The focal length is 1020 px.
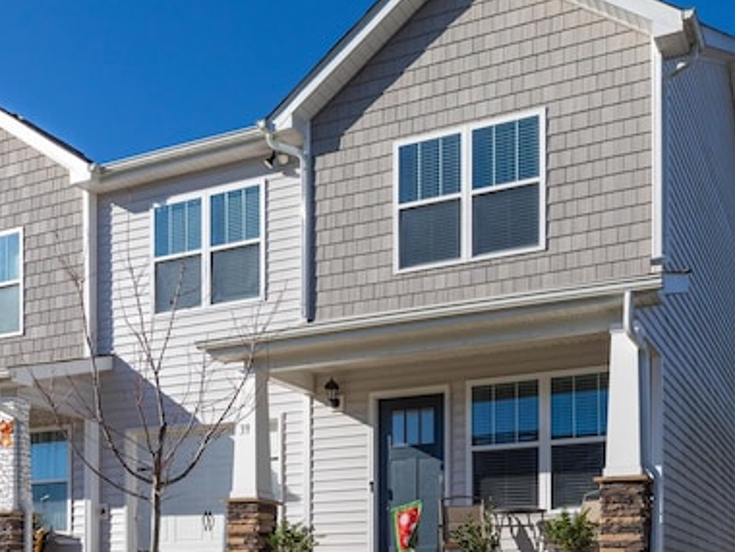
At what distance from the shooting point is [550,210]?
1085 centimetres

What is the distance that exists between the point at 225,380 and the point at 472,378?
339 centimetres

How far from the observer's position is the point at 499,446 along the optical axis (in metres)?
11.4

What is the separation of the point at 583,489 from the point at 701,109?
5342mm

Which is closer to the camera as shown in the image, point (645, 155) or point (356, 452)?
point (645, 155)

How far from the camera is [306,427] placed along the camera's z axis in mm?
12733

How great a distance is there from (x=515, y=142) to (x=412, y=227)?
5.08 feet

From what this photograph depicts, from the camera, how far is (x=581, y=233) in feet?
34.9

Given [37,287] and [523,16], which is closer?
[523,16]

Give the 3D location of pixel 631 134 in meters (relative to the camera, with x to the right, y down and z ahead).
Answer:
(2.74, -1.47, 10.45)

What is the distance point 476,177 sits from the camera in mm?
11414

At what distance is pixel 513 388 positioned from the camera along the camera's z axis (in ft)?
37.6

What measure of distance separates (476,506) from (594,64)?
4885 millimetres

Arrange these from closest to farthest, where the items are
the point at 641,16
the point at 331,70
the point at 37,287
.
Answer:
the point at 641,16
the point at 331,70
the point at 37,287

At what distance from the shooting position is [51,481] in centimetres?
1480

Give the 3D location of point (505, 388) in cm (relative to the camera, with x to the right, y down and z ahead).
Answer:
(158, 128, 1152)

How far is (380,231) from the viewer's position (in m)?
12.0

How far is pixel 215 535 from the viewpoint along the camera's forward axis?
1339 cm

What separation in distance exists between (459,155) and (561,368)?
2.67 m

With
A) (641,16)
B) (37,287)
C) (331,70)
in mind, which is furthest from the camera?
(37,287)

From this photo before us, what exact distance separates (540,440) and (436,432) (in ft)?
4.39

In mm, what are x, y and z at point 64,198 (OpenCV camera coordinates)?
(-4287, -1098, 14865)

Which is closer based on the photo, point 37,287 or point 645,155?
point 645,155
